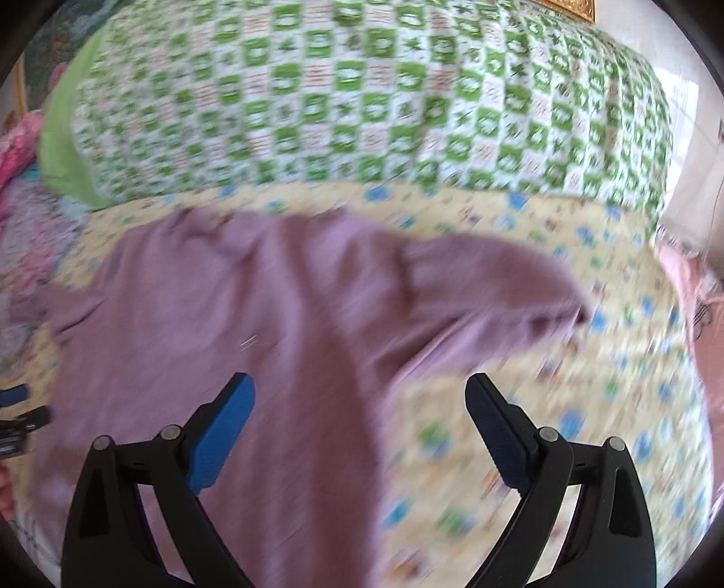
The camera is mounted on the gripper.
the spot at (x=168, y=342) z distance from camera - 25.9 centimetres
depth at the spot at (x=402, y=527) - 15.4 centimetres
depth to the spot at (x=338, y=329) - 25.5 centimetres
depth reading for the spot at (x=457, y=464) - 18.4 centimetres
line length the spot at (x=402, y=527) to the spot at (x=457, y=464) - 6.7 centimetres
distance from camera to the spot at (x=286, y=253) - 29.6 centimetres
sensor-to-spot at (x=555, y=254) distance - 29.0 centimetres
